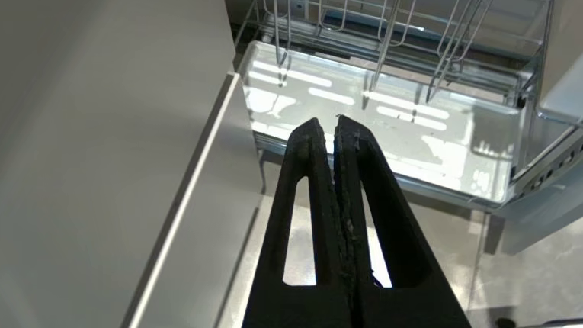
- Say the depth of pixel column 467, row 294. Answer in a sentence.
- It's 721 mm away.
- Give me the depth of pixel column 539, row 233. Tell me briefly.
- Looks like 690 mm.
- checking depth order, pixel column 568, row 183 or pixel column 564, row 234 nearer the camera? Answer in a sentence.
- It looks like pixel column 568, row 183 is nearer.
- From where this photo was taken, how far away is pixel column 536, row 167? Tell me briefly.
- Close to 618 mm.
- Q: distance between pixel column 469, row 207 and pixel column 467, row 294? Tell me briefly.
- Around 124 mm, point to point.
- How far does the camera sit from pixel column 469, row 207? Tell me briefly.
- About 740 mm from the camera.
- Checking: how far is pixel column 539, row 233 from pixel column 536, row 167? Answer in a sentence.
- That's roughly 122 mm.
